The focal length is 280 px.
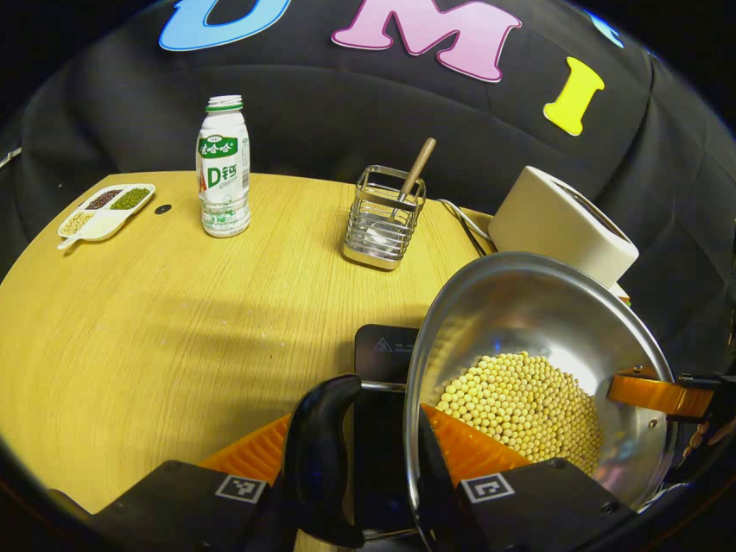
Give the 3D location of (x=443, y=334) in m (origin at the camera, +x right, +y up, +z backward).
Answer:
(0.047, -0.041, -0.162)

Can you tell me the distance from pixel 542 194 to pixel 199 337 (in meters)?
0.46

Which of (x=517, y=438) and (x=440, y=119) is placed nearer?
(x=517, y=438)

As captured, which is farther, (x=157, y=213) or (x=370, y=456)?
(x=157, y=213)

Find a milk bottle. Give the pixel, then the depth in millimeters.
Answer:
(223, 168), 255 millimeters

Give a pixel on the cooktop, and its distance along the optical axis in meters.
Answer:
[387, 348], 0.190 meters

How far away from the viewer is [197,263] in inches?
11.11

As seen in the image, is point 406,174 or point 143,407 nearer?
point 143,407

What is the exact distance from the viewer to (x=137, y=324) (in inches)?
7.92

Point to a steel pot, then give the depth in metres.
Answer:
[528, 313], 0.212 metres

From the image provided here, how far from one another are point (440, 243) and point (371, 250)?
5.51 inches

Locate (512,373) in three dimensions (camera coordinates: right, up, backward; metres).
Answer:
(0.122, -0.090, -0.195)

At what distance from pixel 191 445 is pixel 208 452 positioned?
1.6 cm

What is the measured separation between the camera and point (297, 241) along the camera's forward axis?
0.35 metres

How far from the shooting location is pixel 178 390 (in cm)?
17.0

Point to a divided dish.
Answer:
[104,210]

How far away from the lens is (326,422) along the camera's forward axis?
93 mm

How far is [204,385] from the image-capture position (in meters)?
0.18

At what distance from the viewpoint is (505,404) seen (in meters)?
0.17

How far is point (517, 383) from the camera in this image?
18.7 cm

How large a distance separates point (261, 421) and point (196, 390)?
6.3 centimetres

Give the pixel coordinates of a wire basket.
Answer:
[383, 218]
